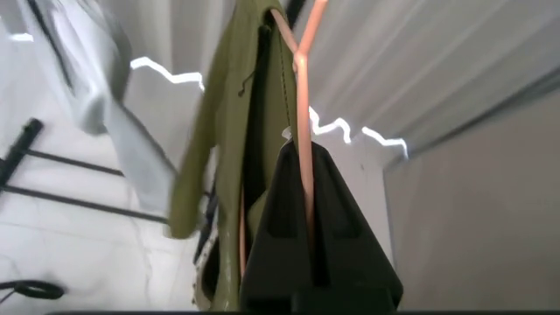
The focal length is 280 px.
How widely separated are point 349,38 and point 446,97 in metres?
0.54

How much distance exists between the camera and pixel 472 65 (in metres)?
1.06

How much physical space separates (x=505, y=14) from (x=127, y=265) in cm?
151.7

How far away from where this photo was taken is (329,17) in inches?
39.14

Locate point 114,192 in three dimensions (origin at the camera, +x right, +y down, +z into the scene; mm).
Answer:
(-634, 140, 1072)

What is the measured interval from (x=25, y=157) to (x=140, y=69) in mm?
592

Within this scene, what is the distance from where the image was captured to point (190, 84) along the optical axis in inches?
54.92

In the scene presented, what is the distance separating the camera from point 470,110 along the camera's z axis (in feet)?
4.20

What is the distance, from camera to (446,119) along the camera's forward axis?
1.37m

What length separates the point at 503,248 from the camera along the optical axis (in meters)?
0.95

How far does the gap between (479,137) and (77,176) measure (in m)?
1.60

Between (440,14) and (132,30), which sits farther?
(132,30)

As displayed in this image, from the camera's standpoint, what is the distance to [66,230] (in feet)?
3.19

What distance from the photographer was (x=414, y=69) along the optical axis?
1.12 metres

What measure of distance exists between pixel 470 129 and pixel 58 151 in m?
1.68

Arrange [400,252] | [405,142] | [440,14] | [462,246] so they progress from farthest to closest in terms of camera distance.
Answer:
1. [405,142]
2. [400,252]
3. [462,246]
4. [440,14]

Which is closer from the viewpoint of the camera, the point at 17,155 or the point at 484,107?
the point at 17,155

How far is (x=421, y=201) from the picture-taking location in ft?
4.31

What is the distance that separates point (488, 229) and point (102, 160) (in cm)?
149.1

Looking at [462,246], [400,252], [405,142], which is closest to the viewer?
[462,246]

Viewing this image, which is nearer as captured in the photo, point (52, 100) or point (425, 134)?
point (52, 100)

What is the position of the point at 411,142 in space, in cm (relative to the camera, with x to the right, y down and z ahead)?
(76.2, -8.4, 161.0)

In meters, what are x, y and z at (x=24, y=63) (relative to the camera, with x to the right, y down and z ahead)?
(-1.070, -0.391, 1.159)
